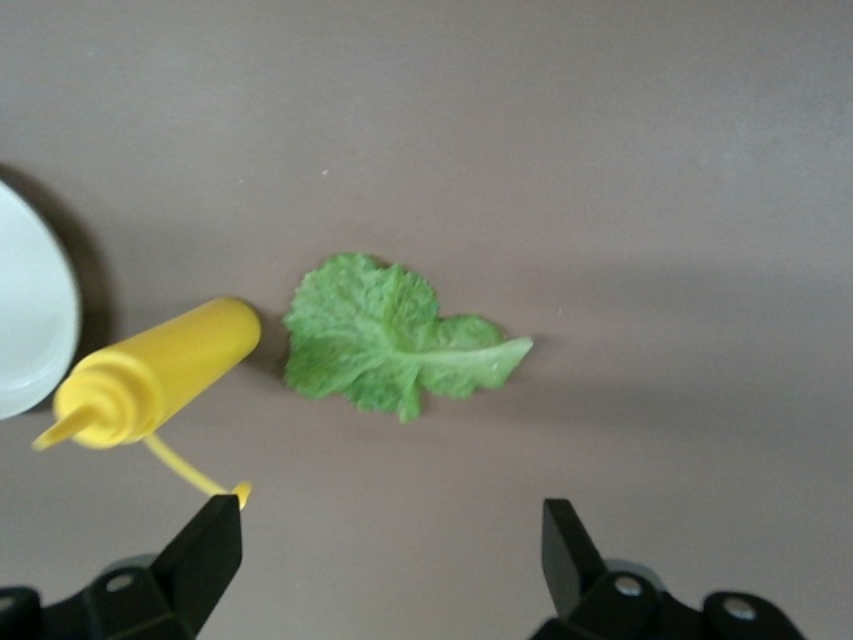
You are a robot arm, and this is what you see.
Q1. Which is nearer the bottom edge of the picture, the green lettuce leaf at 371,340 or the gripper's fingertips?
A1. The gripper's fingertips.

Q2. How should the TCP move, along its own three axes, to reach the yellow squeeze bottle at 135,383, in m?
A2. Left by 0.129 m; up by 0.021 m; forward by 0.084 m.

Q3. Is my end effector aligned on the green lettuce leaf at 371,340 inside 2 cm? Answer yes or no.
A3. No.

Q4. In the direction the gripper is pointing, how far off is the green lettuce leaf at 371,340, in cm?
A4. 19.5 cm.

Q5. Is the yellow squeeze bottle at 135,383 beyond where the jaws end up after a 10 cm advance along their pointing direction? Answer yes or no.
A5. No.

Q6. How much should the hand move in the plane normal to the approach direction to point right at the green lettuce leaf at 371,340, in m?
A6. Left by 0.028 m; up by 0.025 m.

